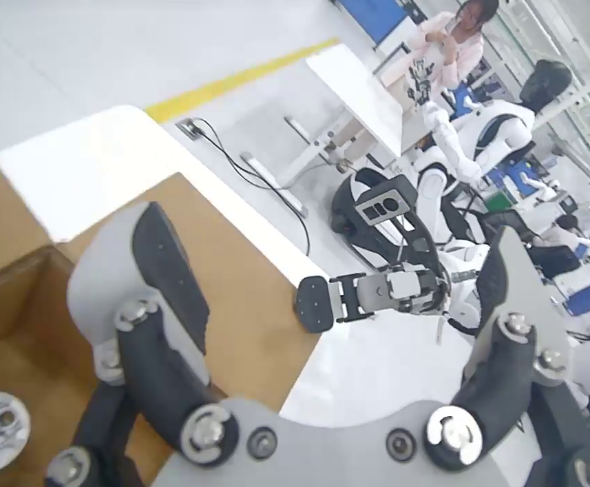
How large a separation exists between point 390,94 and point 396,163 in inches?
39.76

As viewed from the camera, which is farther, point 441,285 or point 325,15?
point 325,15

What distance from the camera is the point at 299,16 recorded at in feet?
13.187

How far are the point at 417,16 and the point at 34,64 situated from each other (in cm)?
621.1

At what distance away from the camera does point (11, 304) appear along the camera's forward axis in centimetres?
28.4

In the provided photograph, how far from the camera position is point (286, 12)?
3775 mm

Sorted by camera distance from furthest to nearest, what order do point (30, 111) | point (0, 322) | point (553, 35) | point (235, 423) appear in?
point (553, 35) > point (30, 111) > point (0, 322) > point (235, 423)

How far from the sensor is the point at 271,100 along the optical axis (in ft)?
7.920

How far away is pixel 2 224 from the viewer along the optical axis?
23.2 centimetres

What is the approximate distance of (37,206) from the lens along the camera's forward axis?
0.426 metres

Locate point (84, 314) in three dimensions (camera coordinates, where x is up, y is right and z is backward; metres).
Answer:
(-0.018, -0.053, -0.089)

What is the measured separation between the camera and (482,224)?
2528 millimetres

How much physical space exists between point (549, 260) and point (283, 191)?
4.113 metres

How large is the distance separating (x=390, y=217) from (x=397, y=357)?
159.2cm

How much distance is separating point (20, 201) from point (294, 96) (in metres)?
2.746

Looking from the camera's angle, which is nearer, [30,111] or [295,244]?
[30,111]

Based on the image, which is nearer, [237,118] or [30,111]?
[30,111]

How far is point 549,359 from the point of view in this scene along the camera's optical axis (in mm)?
73

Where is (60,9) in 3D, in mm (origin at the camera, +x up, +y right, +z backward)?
(1095, -1116, -1499)

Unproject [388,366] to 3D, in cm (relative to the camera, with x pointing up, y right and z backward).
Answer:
(-62.2, 47.5, -167.9)

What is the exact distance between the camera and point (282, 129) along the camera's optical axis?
7.520 feet

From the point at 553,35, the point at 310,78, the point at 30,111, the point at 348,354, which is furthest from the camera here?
the point at 553,35

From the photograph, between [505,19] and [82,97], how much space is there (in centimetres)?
667.8
